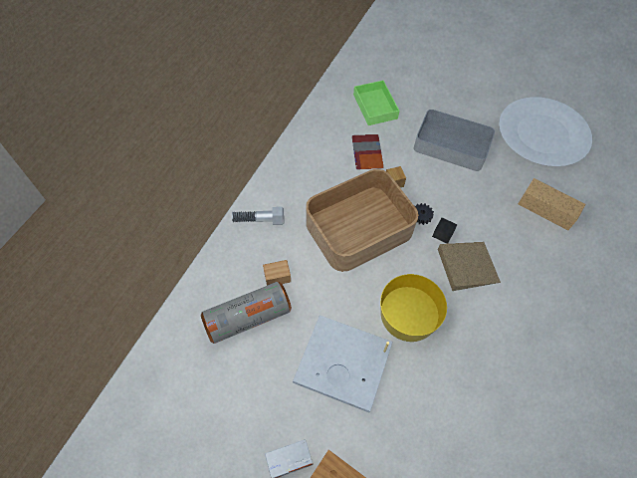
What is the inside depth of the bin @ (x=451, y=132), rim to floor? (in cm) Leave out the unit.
3.4
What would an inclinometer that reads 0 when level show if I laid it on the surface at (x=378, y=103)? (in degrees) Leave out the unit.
0
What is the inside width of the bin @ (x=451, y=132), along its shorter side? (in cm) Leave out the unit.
8.3
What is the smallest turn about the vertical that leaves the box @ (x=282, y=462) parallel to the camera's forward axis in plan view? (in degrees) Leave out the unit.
70
